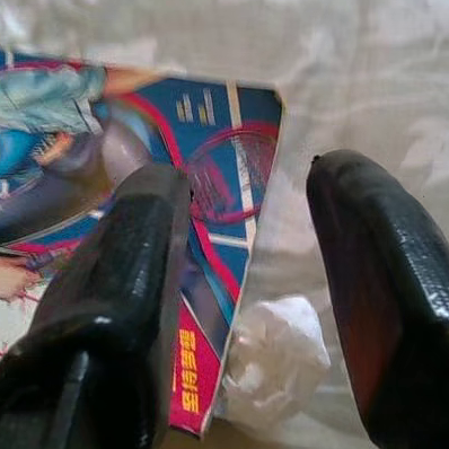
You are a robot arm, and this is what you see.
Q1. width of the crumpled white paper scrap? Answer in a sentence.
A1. I'd put it at 3.6 cm.

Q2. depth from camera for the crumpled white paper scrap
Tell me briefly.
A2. Roughly 16.5 cm.

